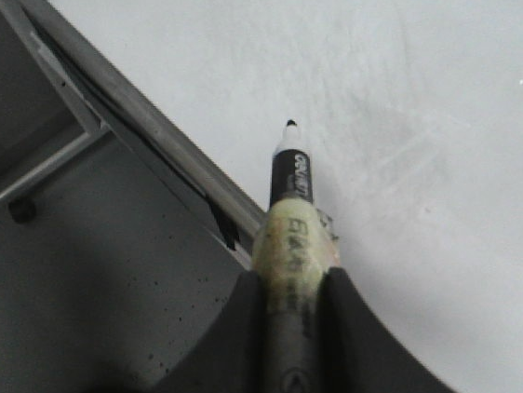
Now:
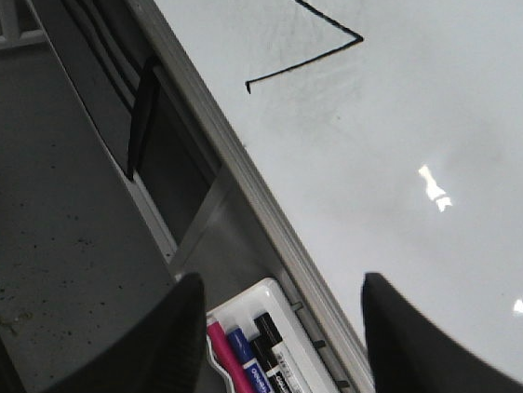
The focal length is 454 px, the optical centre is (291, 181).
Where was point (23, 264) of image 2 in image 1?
[176, 337]
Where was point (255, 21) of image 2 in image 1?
[284, 118]
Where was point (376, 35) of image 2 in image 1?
[442, 95]
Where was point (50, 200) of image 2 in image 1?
[178, 269]
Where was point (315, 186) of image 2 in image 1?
[427, 304]
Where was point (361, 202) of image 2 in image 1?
[500, 318]
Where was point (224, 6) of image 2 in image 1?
[245, 110]
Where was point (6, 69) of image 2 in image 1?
[102, 162]
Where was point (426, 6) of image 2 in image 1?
[503, 35]
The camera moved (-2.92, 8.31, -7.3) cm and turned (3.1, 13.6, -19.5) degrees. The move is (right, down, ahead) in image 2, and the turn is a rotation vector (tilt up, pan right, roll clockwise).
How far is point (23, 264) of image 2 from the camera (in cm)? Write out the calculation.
Same point in image 1: (176, 337)
Lens distortion: small
Without the rotation = (176, 337) rotated by (-3.1, -13.6, 19.5) degrees = (-9, 310)
Shift in y = 310 - 264 = 46 px
Pixels from centre = 310 - 181 = 129 px
Depth = (focal length × move down - pixels from centre × move ahead) / shift = (454 × 8.31 - 129 × (-7.3)) / 46 = (3772.74 - (-941.7)) / 46 = 4714.44 / 46 = 102.5 cm
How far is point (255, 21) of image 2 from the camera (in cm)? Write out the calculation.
Same point in image 1: (284, 118)
Lens distortion: small
Without the rotation = (284, 118) rotated by (-3.1, -13.6, 19.5) degrees = (194, 124)
Shift in y = 124 - 21 = 103 px
Pixels from centre = 124 - 181 = -57 px
Depth = (focal length × move down - pixels from centre × move ahead) / shift = (454 × 8.31 - (-57) × (-7.3)) / 103 = (3772.74 - 416.1) / 103 = 3356.64 / 103 = 32.6 cm
